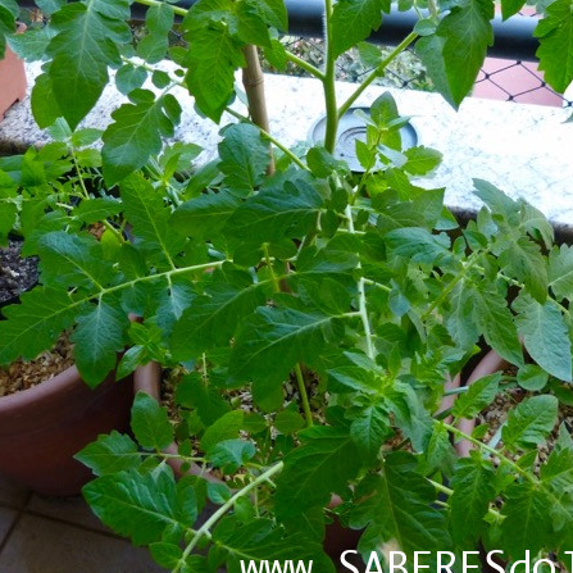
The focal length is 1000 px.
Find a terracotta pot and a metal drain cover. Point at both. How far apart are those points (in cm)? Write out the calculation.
Terracotta pot: pixel (8, 419), depth ~ 106.6 cm
Metal drain cover: pixel (355, 135), depth ~ 111.2 cm
Offset in the image plane ~ 48.2 cm
Depth offset = 111.2 - 106.6 = 4.6 cm
Distance = sqrt(offset in the image plane**2 + depth offset**2) = sqrt(48.2**2 + 4.6**2) = 48.4 cm
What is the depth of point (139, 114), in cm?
75.0
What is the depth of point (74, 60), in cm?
68.4
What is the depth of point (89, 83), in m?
0.682
